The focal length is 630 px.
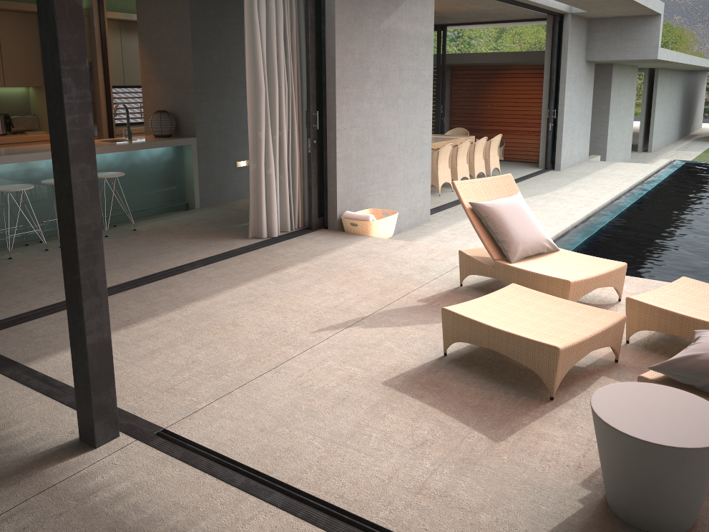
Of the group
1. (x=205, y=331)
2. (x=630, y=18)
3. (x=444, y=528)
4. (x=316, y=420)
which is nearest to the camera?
(x=444, y=528)

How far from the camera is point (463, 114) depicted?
19.2 m

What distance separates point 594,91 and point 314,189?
12580 mm

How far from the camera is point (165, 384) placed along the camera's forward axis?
11.4 ft

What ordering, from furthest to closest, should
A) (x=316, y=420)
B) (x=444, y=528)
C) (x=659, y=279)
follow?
(x=659, y=279)
(x=316, y=420)
(x=444, y=528)

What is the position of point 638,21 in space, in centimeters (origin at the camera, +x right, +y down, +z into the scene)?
(611, -525, 1318)

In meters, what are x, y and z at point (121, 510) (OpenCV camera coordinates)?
(-0.87, 0.91, 2.46)

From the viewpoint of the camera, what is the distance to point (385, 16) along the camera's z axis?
7.02 meters

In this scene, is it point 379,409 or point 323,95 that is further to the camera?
point 323,95

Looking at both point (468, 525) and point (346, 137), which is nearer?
point (468, 525)

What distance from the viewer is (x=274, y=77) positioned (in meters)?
6.19

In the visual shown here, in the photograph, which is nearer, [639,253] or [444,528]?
[444,528]

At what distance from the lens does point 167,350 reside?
3.89 meters

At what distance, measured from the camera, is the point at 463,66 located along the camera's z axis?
739 inches

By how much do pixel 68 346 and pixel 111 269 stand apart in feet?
5.29

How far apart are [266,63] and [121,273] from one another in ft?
8.22

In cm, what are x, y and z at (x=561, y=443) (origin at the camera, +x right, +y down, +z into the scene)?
(92, 79, 291)

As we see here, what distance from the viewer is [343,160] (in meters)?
6.77

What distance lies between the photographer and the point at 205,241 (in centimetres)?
638

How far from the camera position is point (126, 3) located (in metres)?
9.57

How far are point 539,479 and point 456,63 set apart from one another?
1447 cm

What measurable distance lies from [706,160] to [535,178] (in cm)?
1137

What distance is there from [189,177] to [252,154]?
6.41 ft
